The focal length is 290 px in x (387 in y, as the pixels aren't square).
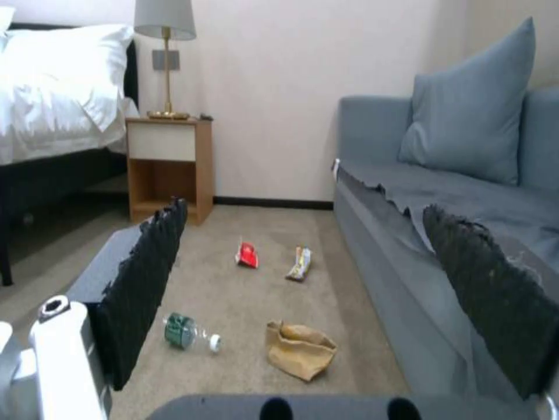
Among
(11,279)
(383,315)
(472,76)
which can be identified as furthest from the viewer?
(472,76)

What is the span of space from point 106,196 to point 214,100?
94.5cm

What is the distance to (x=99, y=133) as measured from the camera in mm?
1336

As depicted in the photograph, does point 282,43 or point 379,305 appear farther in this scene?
point 282,43

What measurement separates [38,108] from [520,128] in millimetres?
1888

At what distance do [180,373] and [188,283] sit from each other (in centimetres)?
40.1

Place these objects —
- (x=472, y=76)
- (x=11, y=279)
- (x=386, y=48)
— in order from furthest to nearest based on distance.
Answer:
(x=386, y=48), (x=472, y=76), (x=11, y=279)

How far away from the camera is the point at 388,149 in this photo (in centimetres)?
172.7

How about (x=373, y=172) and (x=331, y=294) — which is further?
(x=373, y=172)

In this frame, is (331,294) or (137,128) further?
(137,128)

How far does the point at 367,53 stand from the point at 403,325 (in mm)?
1496

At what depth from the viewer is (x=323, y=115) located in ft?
6.214

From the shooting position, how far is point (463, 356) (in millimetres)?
474

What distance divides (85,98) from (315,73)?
4.242ft

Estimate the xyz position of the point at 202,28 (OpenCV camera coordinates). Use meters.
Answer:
(-0.498, -0.892, 1.828)

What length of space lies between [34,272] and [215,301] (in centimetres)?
75.2

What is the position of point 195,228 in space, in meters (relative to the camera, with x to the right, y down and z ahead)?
(-0.468, 0.073, 1.581)

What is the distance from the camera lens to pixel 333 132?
1.908m

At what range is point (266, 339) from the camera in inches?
29.89

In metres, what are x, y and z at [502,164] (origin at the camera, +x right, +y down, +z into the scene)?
(0.930, -0.146, 1.170)

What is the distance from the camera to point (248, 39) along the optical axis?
1.834 m

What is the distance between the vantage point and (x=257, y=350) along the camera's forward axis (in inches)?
31.46

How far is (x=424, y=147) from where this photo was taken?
148.6cm
